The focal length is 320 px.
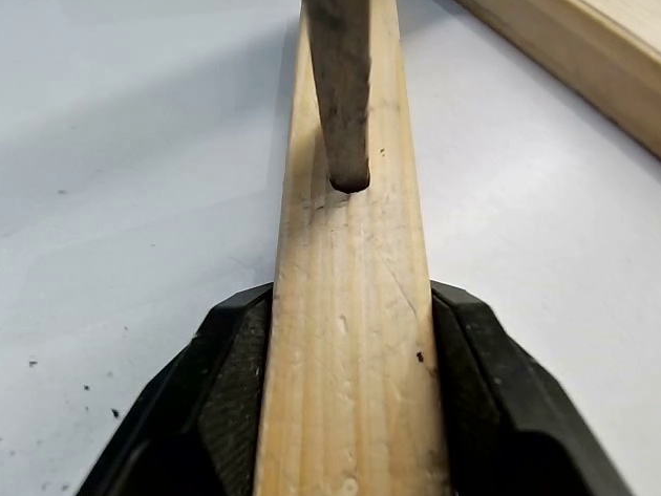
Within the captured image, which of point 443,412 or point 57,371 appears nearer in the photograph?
point 443,412

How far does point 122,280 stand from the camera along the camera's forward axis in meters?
0.107

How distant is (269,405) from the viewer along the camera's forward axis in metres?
0.069

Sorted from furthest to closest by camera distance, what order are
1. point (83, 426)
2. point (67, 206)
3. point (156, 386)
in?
point (67, 206), point (83, 426), point (156, 386)

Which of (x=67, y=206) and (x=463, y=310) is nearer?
(x=463, y=310)

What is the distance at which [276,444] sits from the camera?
0.212 ft

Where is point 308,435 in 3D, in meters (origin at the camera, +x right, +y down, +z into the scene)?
(-0.005, 0.040, 0.065)

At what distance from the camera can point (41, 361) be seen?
0.094 metres

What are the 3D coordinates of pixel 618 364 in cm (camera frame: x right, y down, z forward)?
(8.6, 3.5, 9.0)

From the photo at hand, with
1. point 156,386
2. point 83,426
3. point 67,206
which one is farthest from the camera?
point 67,206

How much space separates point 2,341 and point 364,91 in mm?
126

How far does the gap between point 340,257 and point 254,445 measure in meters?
0.048

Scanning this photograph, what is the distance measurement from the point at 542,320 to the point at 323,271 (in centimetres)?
7.2

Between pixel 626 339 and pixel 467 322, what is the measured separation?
72 millimetres

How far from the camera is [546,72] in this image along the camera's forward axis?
170 millimetres

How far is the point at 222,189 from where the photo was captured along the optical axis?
0.125 m

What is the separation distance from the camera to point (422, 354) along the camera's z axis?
7.1 cm

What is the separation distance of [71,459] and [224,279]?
6.1cm

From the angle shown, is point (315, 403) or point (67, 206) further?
point (67, 206)

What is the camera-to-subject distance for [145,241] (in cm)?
11.4

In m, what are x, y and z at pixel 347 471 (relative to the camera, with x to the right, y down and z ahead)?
(0.003, 0.045, 0.061)

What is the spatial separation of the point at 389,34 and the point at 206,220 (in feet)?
0.339

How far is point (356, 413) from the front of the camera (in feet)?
0.217
